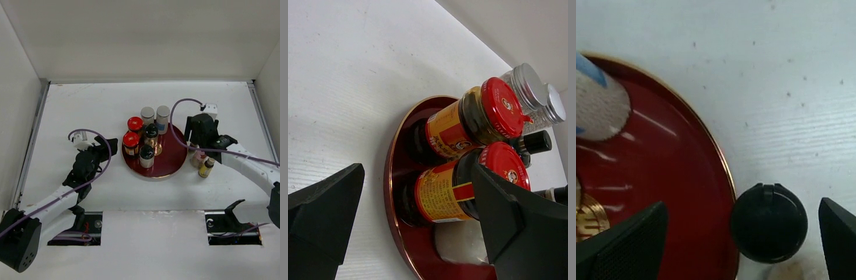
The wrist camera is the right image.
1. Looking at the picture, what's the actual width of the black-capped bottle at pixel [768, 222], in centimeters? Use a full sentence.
A grasp on the black-capped bottle at pixel [768, 222] requires a jaw opening of about 4.0 cm.
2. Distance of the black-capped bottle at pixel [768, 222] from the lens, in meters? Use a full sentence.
Seen from the camera, the black-capped bottle at pixel [768, 222] lies at a depth of 0.169 m.
